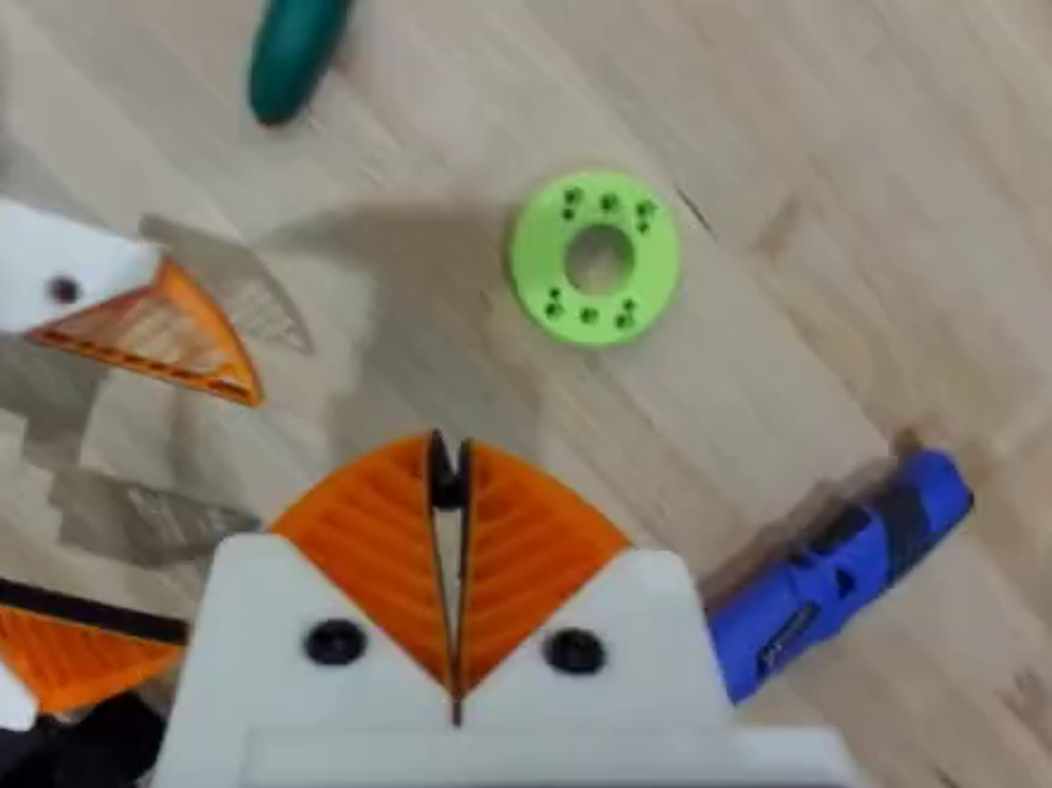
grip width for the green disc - 3.5 in
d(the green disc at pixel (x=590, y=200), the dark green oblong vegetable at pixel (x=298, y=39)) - 6.3 in
